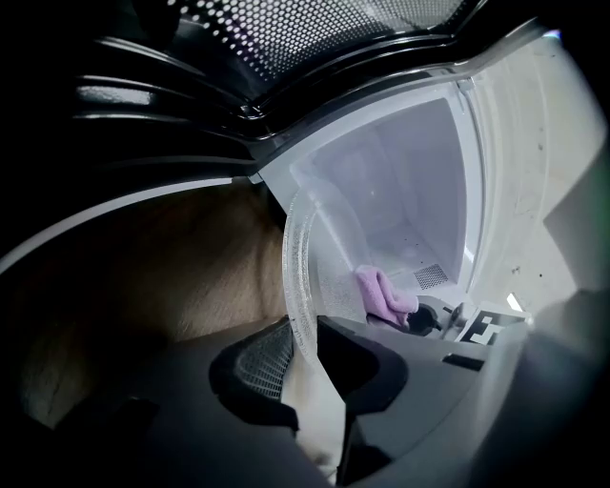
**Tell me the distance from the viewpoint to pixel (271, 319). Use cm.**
11.3

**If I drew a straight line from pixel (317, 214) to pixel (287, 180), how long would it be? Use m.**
0.048

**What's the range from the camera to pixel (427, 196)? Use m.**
0.245

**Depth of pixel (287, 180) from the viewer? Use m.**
0.140

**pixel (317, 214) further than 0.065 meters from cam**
yes

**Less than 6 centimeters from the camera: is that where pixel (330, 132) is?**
no

